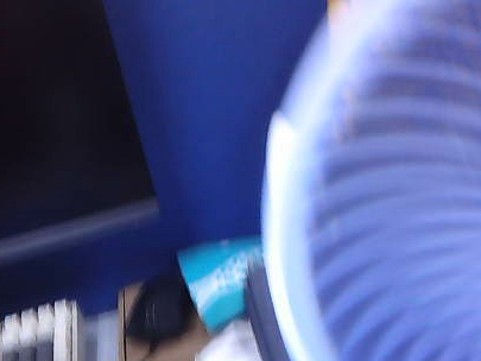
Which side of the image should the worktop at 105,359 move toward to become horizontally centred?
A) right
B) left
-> A)
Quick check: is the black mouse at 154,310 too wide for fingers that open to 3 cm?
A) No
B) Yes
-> B)
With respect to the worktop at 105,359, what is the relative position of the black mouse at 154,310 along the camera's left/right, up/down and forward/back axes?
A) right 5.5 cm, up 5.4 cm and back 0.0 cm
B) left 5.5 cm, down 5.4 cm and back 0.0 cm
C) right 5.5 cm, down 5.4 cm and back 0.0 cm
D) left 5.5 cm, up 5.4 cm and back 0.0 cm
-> A)
